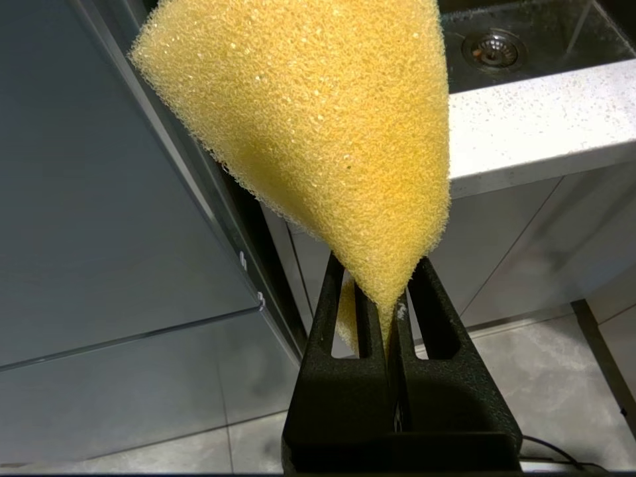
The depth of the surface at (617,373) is 1.005 m.
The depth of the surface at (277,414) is 1.109 m.
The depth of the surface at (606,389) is 1.048 m.
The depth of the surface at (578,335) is 1.115 m.
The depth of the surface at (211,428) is 1.021 m.
